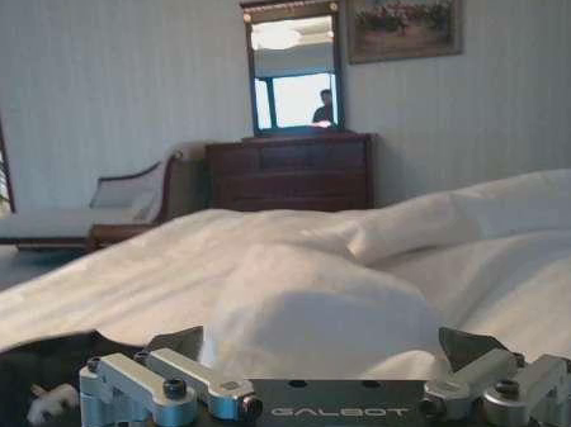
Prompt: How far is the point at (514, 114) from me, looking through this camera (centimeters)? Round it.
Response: 343 centimeters

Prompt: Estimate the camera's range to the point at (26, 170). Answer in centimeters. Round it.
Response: 449 centimeters

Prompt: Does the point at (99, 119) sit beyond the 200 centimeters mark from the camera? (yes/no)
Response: Yes

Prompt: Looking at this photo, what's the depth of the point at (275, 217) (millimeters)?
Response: 1742 millimeters

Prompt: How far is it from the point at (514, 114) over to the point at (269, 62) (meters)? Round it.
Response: 1.80 meters

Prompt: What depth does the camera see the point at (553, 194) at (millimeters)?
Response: 857 millimeters

